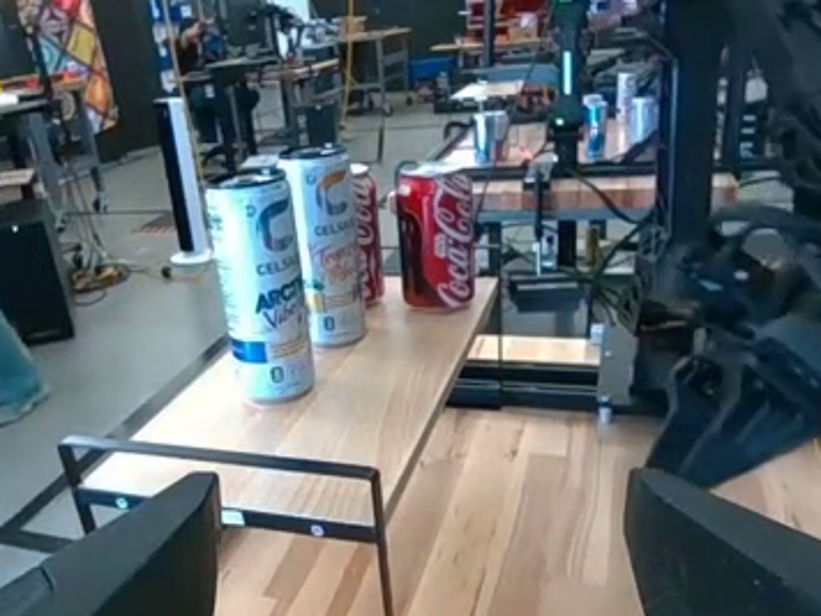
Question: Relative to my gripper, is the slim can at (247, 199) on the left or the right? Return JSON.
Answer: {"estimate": "left"}

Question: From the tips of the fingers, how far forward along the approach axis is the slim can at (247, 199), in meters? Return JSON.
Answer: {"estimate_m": 0.388}

